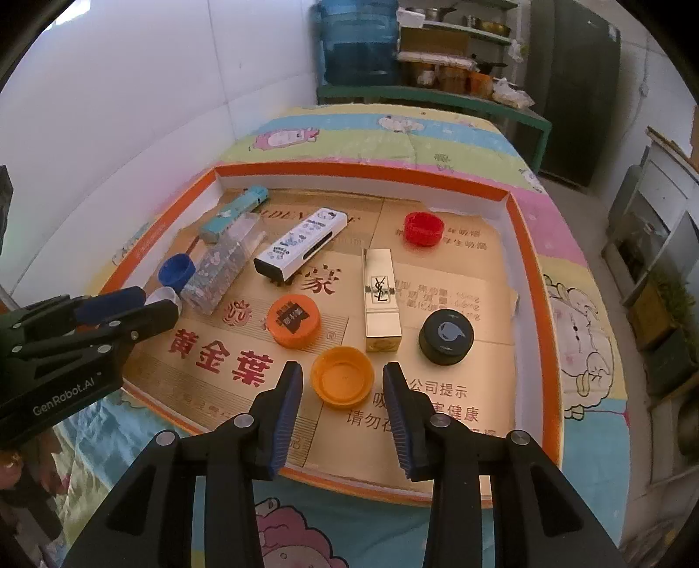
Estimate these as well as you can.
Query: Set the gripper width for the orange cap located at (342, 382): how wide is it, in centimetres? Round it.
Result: 3 centimetres
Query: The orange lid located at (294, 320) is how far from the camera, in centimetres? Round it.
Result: 14 centimetres
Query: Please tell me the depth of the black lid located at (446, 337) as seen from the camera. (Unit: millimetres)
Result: 133 millimetres
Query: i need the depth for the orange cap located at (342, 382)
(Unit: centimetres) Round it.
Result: 13 centimetres
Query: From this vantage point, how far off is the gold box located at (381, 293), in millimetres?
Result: 143 millimetres
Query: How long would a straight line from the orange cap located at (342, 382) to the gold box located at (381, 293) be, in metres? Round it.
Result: 0.05 metres
